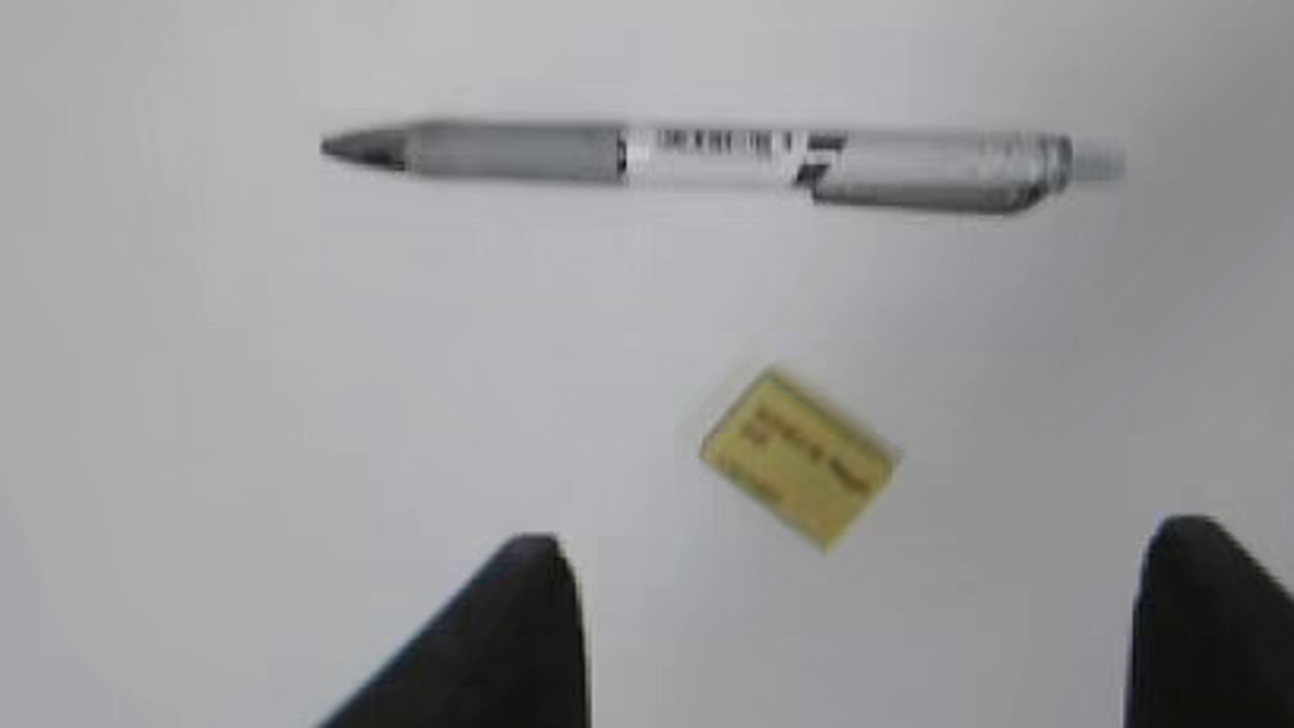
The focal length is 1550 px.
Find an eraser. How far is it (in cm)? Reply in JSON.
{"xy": [805, 460], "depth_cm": 29.8}
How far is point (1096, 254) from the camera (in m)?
0.303
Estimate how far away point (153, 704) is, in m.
0.315
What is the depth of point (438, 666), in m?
0.096
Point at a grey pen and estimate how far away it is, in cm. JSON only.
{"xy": [722, 156], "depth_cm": 28.4}
